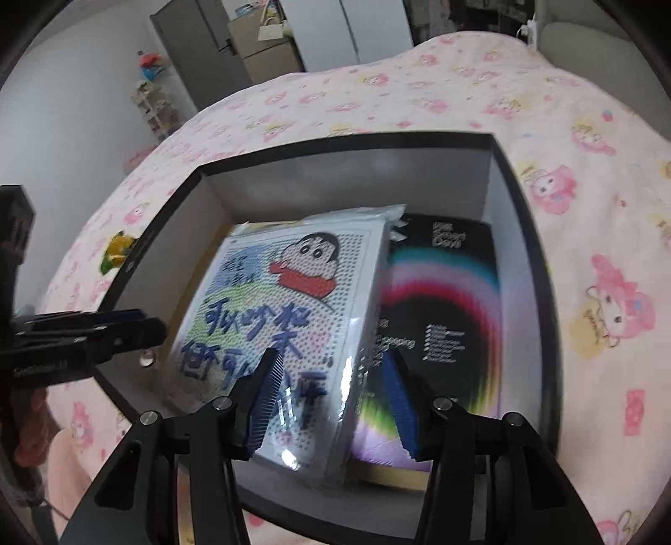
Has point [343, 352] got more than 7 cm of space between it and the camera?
Yep.
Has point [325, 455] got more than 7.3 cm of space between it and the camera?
Yep.
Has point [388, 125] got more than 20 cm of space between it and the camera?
Yep.
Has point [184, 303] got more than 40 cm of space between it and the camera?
Nope.
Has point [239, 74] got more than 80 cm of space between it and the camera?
Yep.
